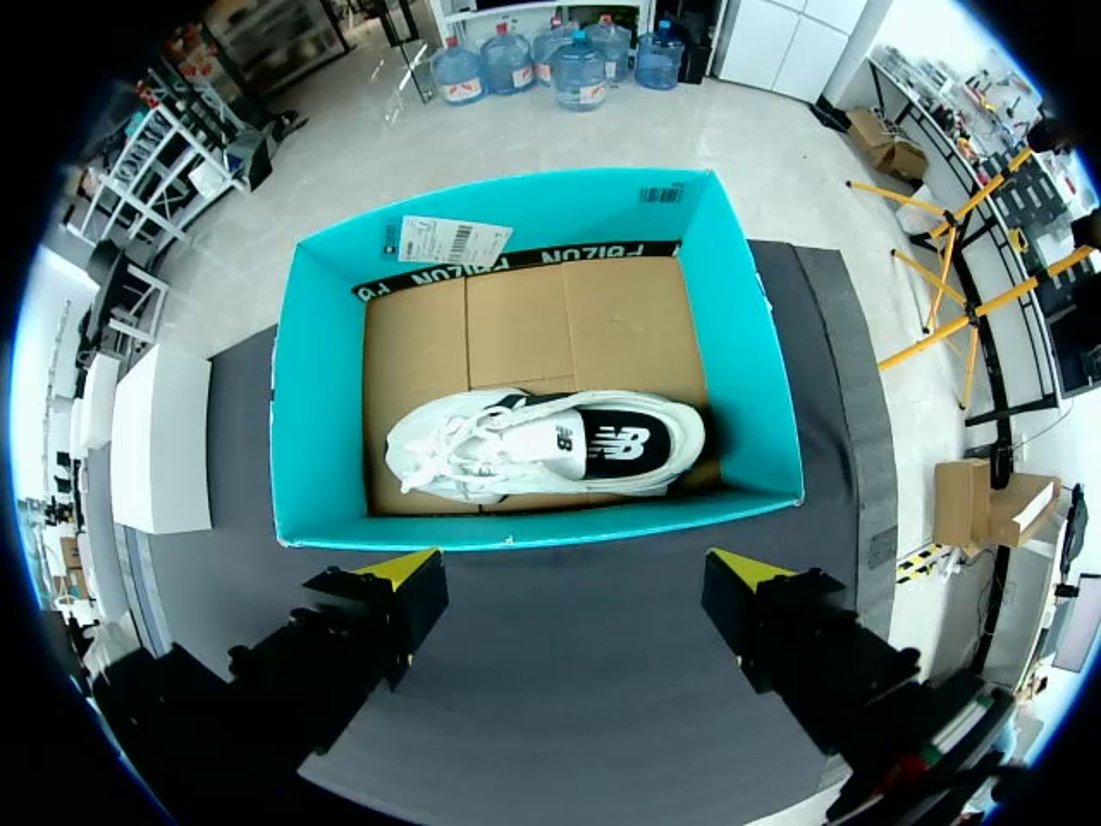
To grasp the shoe, the gripper must open about three inches.
Seen from the camera, the teal shoebox lies at a depth of twelve inches.
The distance between the lens and the black insole is thirteen inches.
